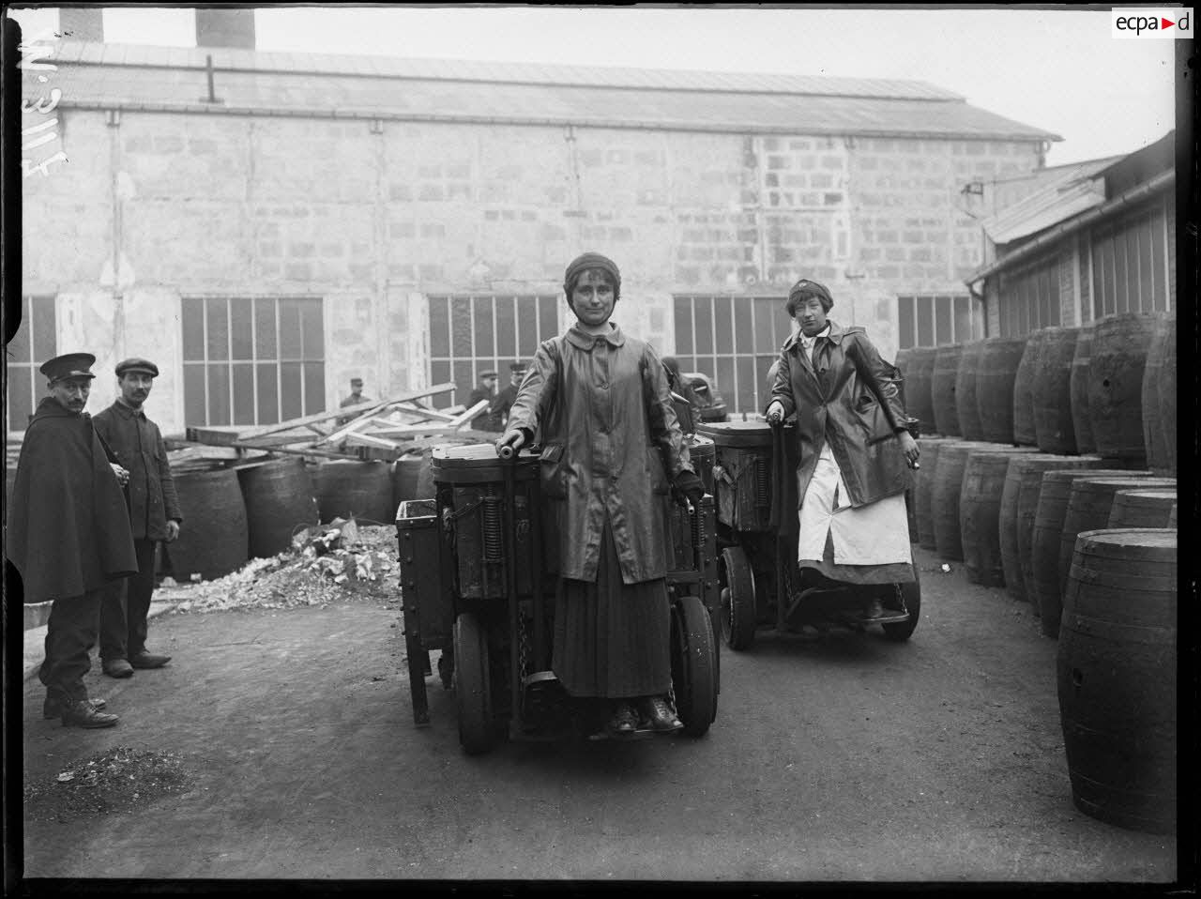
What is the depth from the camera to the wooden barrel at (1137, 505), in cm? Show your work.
Edge pixels: (1110, 507), (1175, 507)
Physical size across the line of sight ≈ 26.1 cm
Size in pixels = 1175 - 1110 = 65 px
Focal length ≈ 1030 px
Distance = focal length · physical size / size in pixels = 1030 · 26.1 / 65 = 413.6 cm
